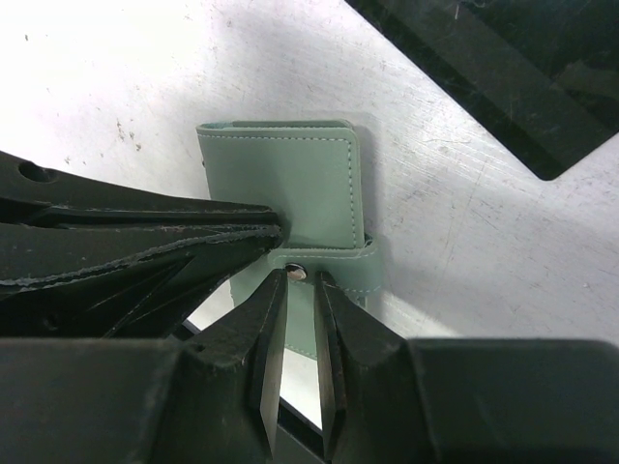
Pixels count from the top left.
State the distance between the gripper fingertips and the sage-green card holder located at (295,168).
[A] 24 millimetres
[B] 14 millimetres
[C] 43 millimetres
[D] 75 millimetres
Answer:
C
